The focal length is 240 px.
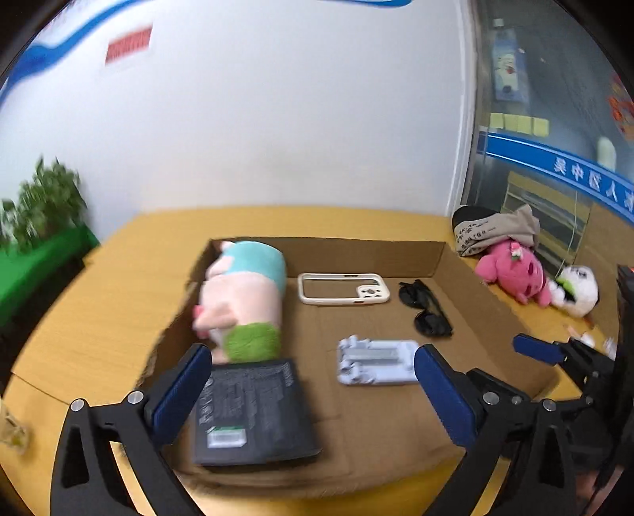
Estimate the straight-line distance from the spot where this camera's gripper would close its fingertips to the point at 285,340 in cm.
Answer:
19.2

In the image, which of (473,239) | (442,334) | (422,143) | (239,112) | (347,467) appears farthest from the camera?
(422,143)

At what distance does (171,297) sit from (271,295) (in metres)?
0.223

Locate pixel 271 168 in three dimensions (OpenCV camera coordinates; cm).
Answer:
(-14.7, -36.9, 79.1)

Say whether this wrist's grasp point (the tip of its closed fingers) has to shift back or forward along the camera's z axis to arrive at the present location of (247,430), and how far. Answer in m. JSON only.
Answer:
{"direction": "forward", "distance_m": 0.029}

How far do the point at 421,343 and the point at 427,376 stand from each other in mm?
253

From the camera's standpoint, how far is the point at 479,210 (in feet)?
2.337

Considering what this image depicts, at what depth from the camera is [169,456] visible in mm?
152

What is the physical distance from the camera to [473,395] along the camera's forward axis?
2.47 inches

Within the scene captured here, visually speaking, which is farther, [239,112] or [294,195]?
[294,195]

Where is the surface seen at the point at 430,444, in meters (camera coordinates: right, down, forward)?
(0.122, 0.178, 0.186)

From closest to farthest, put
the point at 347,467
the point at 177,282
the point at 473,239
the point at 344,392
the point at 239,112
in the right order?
1. the point at 347,467
2. the point at 344,392
3. the point at 177,282
4. the point at 473,239
5. the point at 239,112

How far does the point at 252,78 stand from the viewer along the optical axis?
0.603m

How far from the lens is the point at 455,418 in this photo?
0.064 m

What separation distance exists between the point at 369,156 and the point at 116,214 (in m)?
1.051

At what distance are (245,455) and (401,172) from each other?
980mm

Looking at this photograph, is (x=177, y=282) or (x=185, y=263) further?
(x=185, y=263)

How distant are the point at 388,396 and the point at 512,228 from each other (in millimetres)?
578

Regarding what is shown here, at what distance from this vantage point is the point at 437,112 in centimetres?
72.9

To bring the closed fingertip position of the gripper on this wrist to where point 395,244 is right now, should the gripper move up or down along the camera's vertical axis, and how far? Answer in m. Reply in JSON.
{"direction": "up", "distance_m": 0.087}

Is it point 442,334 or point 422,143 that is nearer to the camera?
point 442,334

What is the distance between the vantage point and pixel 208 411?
0.168 m

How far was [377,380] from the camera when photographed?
9.92 inches

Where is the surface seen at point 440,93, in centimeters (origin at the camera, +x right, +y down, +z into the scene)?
(51.1, -72.2, 68.1)

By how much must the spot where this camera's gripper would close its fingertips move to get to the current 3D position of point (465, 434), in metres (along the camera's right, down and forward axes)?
(0.050, 0.018, -0.075)

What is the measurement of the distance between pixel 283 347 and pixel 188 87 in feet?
2.867

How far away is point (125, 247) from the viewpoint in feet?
1.732
